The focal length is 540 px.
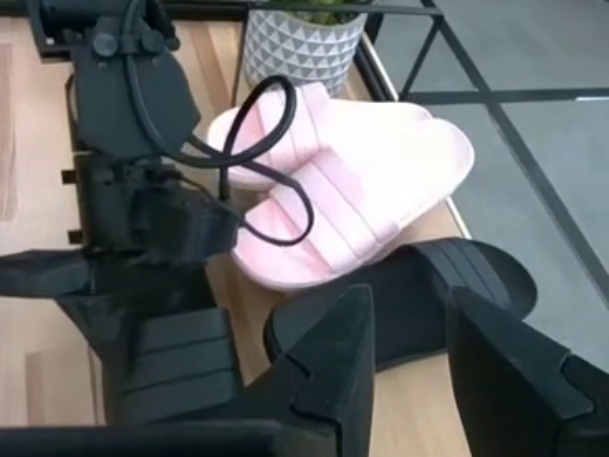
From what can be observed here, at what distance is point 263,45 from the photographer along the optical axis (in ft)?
1.970

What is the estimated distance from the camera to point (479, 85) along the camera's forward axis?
223.5 cm

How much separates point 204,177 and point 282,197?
0.446 feet

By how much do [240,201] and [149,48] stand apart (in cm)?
28.5

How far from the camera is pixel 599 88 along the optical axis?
2420mm

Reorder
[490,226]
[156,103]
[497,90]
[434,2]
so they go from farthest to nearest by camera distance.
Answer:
1. [434,2]
2. [497,90]
3. [490,226]
4. [156,103]

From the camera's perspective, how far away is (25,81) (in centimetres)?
60.1

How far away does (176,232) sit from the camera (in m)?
0.318

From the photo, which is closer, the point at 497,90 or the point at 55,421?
the point at 55,421

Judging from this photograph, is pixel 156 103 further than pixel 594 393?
Yes

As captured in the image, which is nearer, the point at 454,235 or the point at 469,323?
the point at 469,323

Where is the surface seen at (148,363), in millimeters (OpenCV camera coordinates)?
(-86, 75, 316)

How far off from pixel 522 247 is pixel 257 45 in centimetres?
143.4

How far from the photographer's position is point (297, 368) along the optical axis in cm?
7.3

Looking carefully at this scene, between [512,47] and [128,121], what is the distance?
2551mm

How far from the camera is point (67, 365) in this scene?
17.78 inches

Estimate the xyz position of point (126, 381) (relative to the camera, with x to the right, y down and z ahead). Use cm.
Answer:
(-9.6, 8.4, 31.3)

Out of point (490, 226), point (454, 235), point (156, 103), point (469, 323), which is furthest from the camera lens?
point (490, 226)

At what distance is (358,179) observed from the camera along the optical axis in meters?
0.471

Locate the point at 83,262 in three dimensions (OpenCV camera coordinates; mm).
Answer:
(-123, 19, 322)

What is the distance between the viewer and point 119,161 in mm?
304

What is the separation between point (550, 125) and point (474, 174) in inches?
21.42

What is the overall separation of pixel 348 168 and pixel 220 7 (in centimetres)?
36.9
